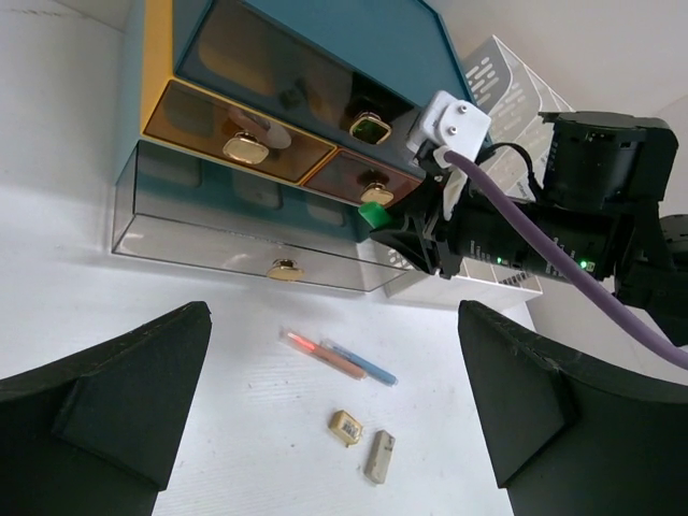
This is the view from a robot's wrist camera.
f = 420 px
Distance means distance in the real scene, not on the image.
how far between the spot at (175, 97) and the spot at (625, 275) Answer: About 35.0 cm
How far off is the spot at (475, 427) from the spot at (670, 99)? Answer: About 71.6 cm
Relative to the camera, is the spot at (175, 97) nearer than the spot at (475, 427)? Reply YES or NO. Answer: YES
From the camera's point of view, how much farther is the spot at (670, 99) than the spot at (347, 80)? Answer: About 44.8 cm
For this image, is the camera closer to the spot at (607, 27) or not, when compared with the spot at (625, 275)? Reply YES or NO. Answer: NO
